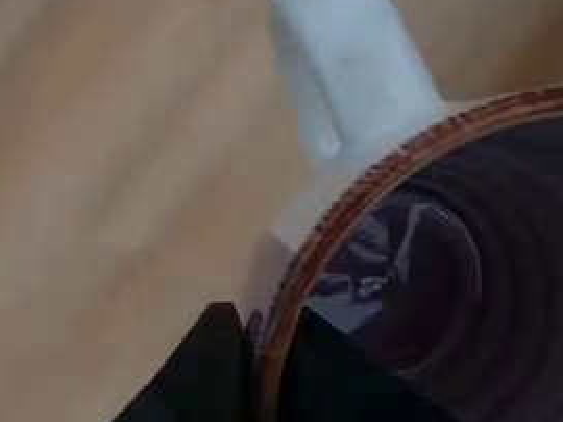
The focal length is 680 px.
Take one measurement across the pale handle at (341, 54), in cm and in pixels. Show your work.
Real size: about 2.1 cm
Endpoints: (284, 79), (404, 27)
Size in pixels = sqrt((404 - 284)^2 + (79 - 27)^2) = 131 px
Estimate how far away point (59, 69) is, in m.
0.337
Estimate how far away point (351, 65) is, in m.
0.098
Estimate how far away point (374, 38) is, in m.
0.098
